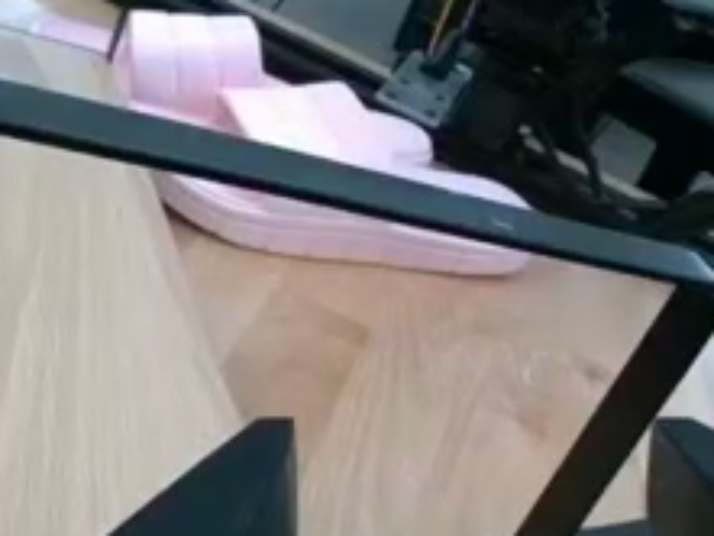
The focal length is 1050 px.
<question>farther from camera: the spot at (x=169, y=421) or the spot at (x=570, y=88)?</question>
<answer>The spot at (x=570, y=88).</answer>
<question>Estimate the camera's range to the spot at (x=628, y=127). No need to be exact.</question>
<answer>1061 mm.</answer>
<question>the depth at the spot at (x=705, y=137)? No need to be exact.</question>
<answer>1009 mm.</answer>
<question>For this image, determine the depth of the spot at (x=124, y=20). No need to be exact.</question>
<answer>566 mm.</answer>
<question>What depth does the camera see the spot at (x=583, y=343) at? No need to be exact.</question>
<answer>567 mm.</answer>
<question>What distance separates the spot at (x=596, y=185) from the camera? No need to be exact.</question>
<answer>745 mm.</answer>
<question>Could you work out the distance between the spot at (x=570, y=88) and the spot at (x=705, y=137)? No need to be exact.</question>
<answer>339 mm.</answer>
